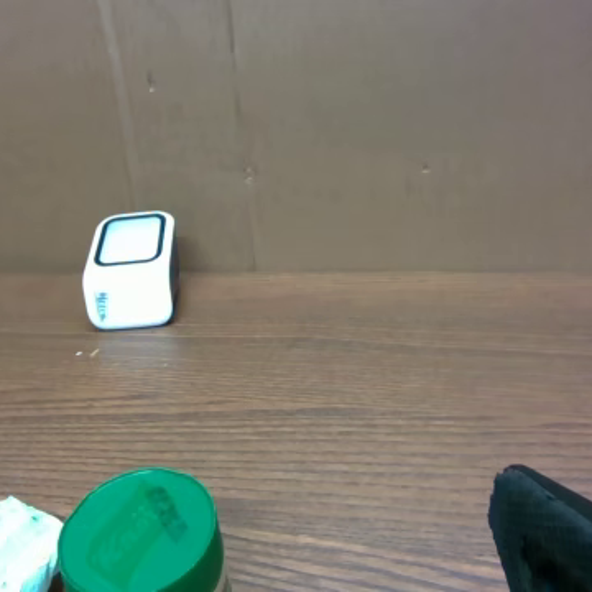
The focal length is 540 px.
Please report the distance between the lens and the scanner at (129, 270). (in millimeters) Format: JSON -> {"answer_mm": 538}
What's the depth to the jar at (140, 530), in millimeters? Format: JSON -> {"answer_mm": 217}
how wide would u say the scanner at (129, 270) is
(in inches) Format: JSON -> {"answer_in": 3.6}
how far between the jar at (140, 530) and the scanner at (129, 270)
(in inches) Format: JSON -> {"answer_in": 13.8}
